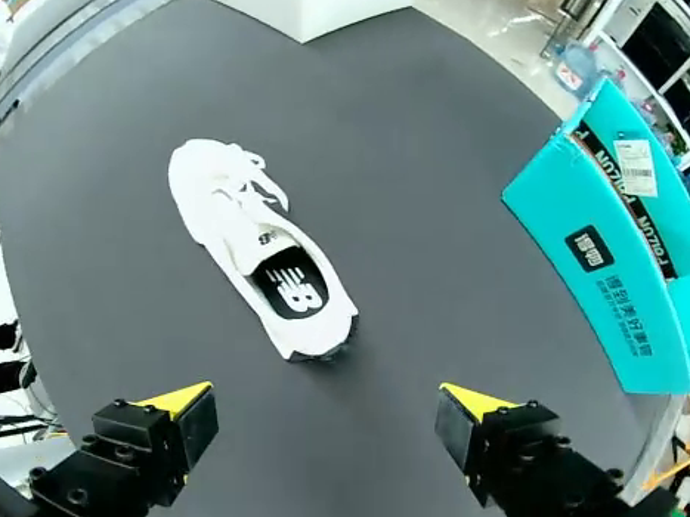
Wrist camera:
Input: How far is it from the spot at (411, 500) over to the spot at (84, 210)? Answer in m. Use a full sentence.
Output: The Euclidean distance from the spot at (411, 500) to the spot at (84, 210) measures 0.593 meters.
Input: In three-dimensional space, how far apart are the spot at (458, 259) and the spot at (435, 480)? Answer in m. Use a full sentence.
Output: The straight-line distance between the spot at (458, 259) and the spot at (435, 480) is 0.269 meters.
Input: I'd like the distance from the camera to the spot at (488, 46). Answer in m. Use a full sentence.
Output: The depth of the spot at (488, 46) is 1.662 meters.
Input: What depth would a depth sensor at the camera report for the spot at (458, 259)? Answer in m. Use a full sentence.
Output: The z-distance from the camera to the spot at (458, 259) is 0.357 meters.
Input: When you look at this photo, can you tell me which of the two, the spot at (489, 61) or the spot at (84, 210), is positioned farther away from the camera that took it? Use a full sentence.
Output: Of the spot at (489, 61) and the spot at (84, 210), the more remote from the camera is the spot at (489, 61).
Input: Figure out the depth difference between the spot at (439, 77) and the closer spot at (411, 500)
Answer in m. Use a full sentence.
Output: Behind the spot at (411, 500), at a greater camera distance, sits the spot at (439, 77), by 0.170 meters.
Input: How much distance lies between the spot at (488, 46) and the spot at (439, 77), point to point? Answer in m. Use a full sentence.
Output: The estimated distance from the spot at (439, 77) to the spot at (488, 46) is 1.930 meters.
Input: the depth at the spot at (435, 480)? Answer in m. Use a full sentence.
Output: The camera sees the spot at (435, 480) at a depth of 0.283 meters.
